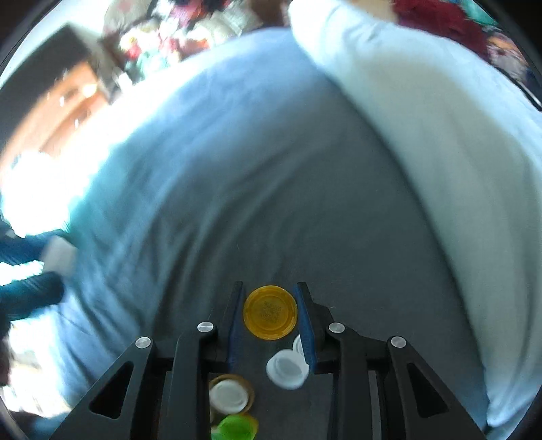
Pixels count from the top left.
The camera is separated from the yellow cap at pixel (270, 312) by 10.8 centimeters.
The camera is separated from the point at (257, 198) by 21.4 centimeters.
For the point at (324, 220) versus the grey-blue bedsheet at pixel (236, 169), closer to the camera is the point at (324, 220).
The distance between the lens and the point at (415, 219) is 17.9 centimeters.
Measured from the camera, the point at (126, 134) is 34.8 centimeters away.
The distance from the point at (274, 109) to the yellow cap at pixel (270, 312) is 29.6 centimeters.
